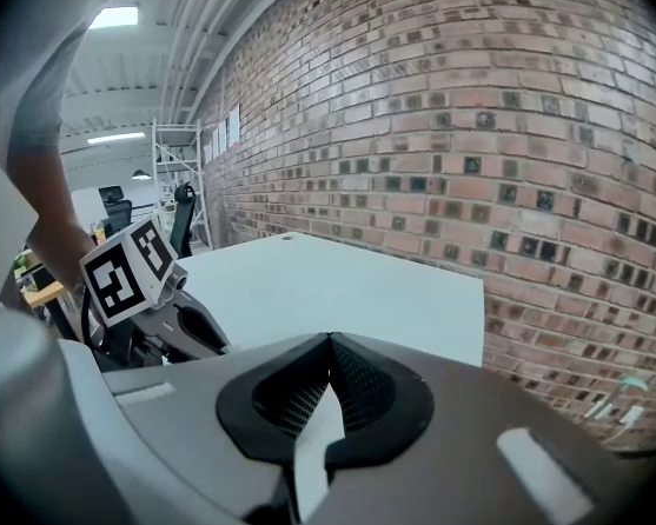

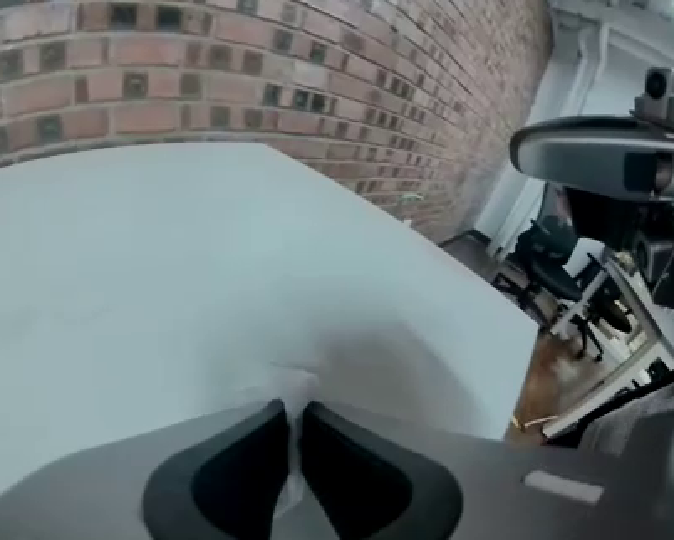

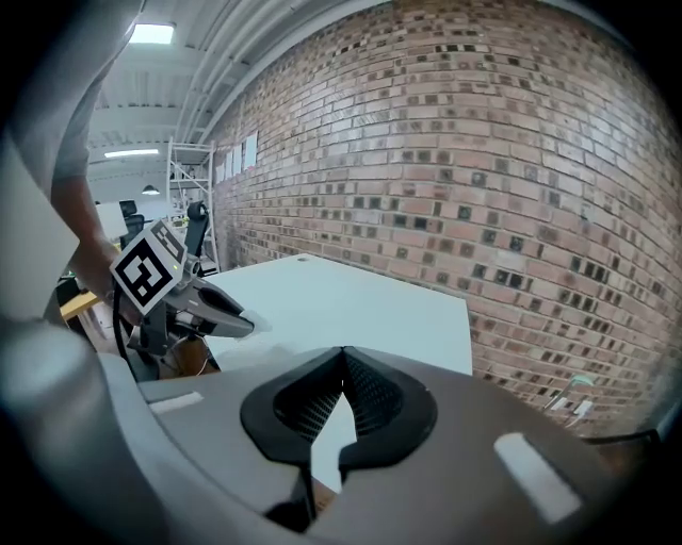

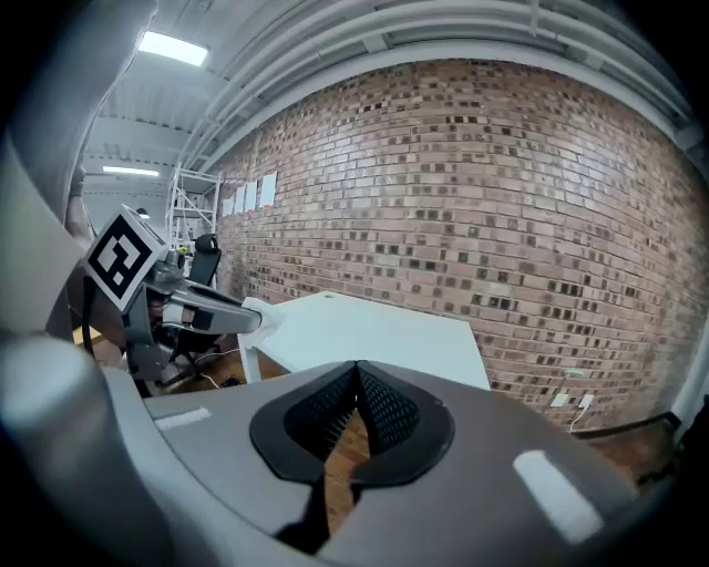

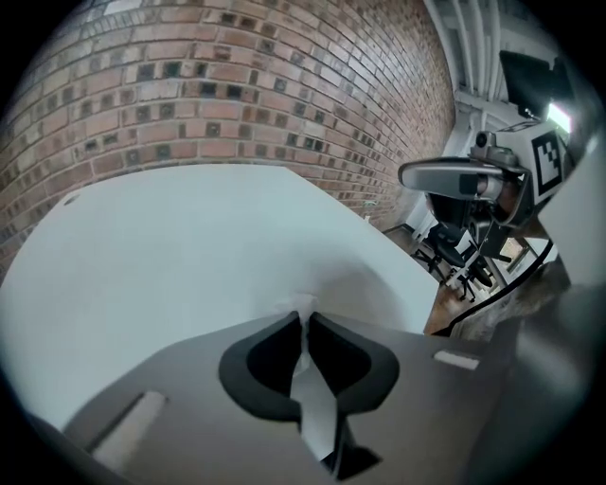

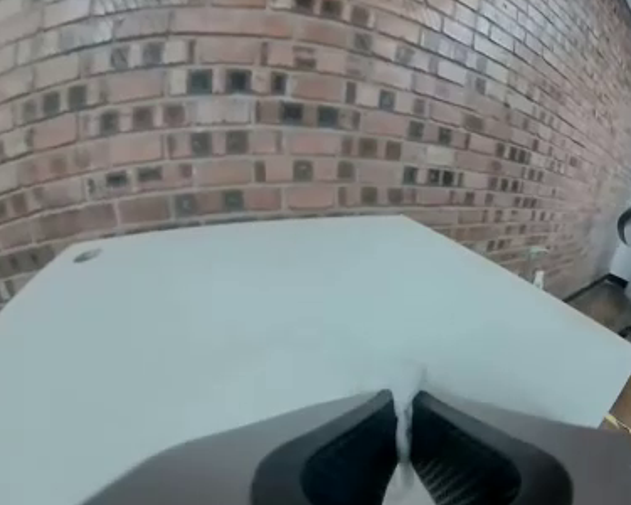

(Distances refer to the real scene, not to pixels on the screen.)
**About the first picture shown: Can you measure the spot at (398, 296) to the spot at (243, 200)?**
129.1 cm

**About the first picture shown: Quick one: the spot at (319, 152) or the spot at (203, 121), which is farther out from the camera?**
the spot at (203, 121)

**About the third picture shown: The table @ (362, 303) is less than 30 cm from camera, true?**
no

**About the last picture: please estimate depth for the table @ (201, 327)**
26.1 cm

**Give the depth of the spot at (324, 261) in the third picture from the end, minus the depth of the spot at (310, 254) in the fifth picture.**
85.5 cm

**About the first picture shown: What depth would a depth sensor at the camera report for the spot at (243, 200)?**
122.5 cm

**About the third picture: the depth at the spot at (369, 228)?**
65.6 cm

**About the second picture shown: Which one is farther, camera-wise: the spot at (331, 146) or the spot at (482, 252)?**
the spot at (482, 252)

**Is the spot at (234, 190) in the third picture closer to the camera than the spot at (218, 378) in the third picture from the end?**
no

